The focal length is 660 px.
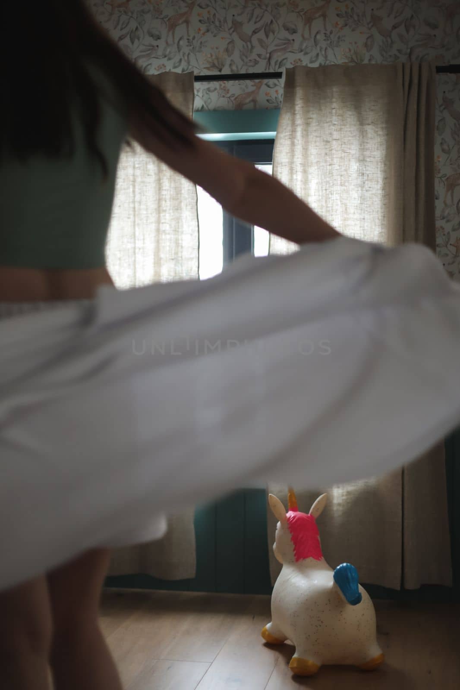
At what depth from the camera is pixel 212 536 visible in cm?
285

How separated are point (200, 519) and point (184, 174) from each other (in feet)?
7.36

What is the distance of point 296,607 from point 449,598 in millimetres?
964

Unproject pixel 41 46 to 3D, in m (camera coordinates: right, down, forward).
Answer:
(-0.20, -0.32, 0.70)

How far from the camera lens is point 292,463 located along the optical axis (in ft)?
2.25

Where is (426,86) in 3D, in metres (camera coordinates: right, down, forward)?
(0.79, -1.04, 2.66)

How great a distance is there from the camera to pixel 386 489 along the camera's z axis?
2.60 meters

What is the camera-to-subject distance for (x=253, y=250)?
2988 mm

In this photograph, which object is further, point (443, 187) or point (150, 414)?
point (443, 187)

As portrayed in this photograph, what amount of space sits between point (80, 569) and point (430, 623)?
6.69 feet

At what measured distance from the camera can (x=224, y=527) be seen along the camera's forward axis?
2.84 m

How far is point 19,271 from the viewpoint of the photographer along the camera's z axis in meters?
0.74

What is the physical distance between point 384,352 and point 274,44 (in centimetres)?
254

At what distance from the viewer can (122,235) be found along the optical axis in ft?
9.34

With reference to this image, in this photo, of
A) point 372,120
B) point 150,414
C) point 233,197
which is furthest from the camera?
point 372,120

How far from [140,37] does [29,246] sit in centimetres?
262

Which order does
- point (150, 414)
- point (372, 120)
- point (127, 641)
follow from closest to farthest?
point (150, 414)
point (127, 641)
point (372, 120)

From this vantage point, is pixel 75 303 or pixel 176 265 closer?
pixel 75 303

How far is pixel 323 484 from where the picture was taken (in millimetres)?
698

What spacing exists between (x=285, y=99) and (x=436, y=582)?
2.05 m

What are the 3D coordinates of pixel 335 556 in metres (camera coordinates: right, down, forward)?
(0.42, 0.84, 2.63)

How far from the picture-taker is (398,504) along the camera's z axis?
2.59m

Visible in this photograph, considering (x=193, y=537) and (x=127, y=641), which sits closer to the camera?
(x=127, y=641)
